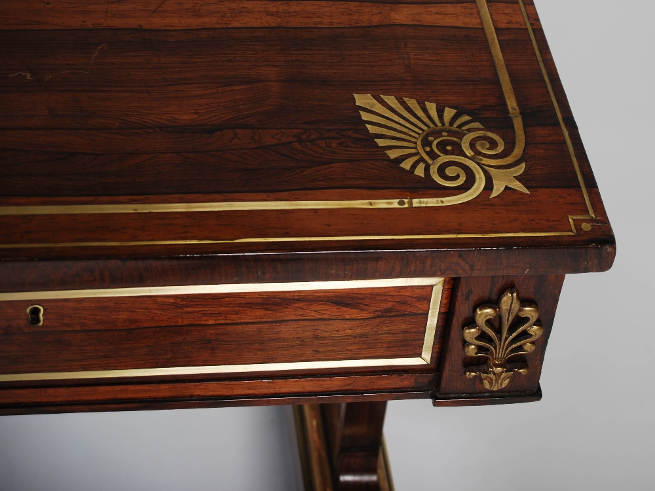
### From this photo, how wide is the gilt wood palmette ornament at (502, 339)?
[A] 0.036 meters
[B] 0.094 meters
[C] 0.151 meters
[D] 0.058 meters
D

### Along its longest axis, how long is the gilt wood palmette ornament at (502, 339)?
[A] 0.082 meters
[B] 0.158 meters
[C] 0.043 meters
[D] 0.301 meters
A

